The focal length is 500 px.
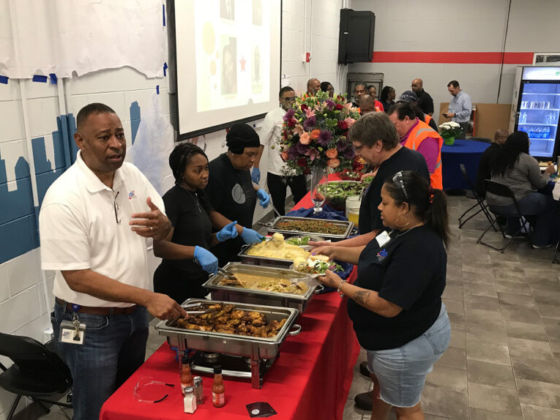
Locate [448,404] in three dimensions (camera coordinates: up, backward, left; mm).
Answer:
(-1158, -2954, -1003)

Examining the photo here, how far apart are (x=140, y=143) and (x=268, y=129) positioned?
1932mm

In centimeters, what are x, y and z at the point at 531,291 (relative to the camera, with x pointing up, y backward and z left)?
(-75, -457, -230)

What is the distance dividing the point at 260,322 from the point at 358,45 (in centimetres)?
890

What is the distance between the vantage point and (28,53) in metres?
2.42

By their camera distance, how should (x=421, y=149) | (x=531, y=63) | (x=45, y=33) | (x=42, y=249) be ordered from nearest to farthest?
(x=42, y=249), (x=45, y=33), (x=421, y=149), (x=531, y=63)

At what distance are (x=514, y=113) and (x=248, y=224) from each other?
27.6 feet

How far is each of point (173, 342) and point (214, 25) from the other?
10.8 feet

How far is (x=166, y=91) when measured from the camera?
3822 millimetres

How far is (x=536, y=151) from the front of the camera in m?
9.60

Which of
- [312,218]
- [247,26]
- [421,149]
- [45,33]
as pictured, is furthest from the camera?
[247,26]

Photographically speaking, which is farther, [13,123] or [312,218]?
[312,218]

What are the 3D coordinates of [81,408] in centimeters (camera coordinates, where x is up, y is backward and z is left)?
(-77, -191, 77)

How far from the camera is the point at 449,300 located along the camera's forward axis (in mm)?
4383

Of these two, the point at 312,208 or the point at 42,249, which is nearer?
the point at 42,249

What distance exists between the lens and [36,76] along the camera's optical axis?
8.18ft

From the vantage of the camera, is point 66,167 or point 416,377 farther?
point 66,167

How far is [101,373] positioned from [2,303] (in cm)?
84

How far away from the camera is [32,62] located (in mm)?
2450

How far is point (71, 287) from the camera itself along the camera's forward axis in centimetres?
174

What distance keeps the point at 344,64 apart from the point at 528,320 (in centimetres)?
733

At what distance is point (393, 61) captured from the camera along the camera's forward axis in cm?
1062

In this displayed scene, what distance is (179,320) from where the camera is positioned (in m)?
1.88
